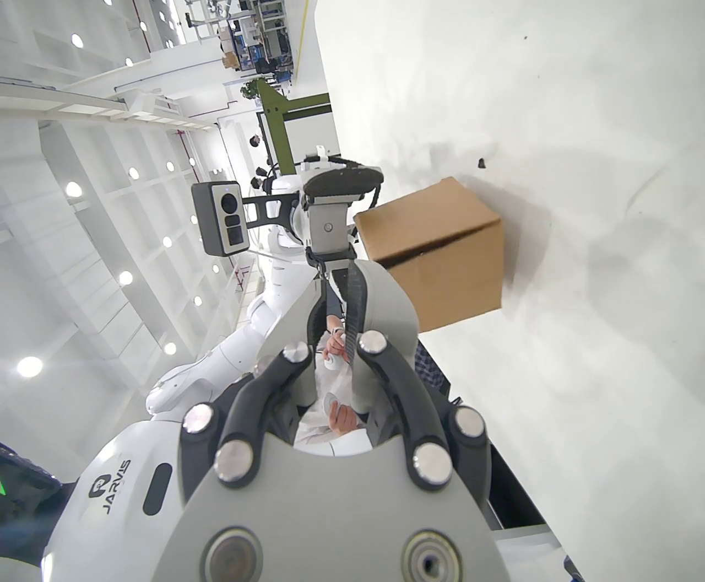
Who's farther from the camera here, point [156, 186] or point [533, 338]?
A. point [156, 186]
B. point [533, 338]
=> A
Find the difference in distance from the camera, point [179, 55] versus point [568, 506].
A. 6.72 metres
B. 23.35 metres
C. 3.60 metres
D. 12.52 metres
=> C
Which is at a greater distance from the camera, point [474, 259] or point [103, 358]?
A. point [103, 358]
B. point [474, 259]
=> A
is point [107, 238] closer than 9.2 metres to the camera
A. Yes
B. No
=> A
